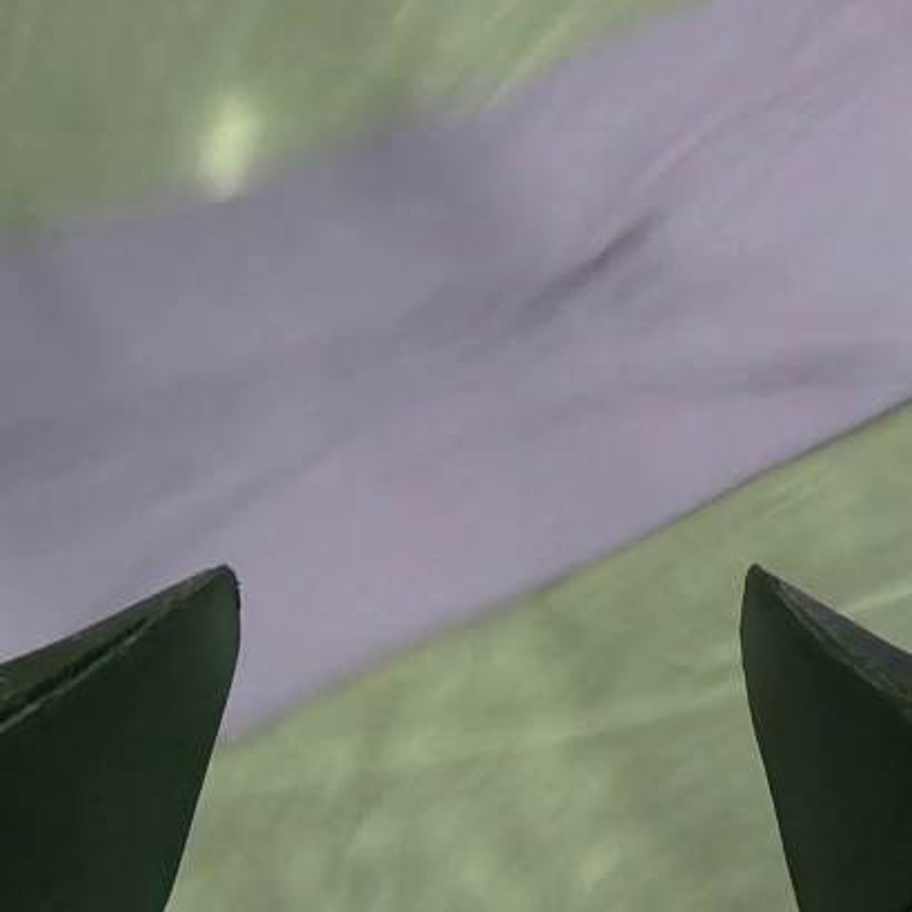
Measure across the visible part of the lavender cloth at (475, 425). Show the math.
True size ≈ 24.4 cm
Endpoints: (373, 144), (534, 585)
Size in the image = √((534 − 373)² + (585 − 144)²) = 469 px
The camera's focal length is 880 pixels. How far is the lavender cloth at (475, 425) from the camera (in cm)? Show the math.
Distance from the camera = focal length × true size ÷ size in the image = 880 × 24.4 ÷ 469 = 45.8 cm
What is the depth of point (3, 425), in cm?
40.5
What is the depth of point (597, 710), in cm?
44.5
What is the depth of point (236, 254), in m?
0.435
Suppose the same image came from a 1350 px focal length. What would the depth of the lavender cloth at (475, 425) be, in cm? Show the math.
Distance from the camera = focal length × true size ÷ size in the image = 1350 × 24.4 ÷ 469 = 70.2 cm
